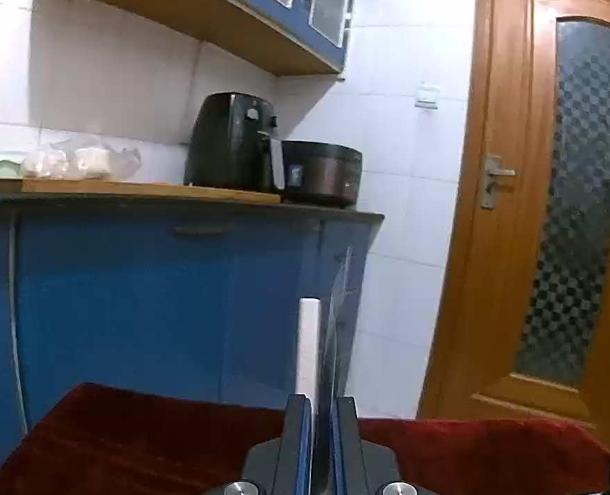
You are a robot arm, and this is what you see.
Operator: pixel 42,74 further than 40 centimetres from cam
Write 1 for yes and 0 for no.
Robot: 1
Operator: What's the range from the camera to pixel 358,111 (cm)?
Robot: 154.9 centimetres
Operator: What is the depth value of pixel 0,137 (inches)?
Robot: 31.9 inches
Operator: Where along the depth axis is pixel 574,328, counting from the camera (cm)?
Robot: 120.8 centimetres
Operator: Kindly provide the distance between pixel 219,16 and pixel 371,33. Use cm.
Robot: 65.7 centimetres
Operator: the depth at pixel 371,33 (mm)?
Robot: 1504 millimetres
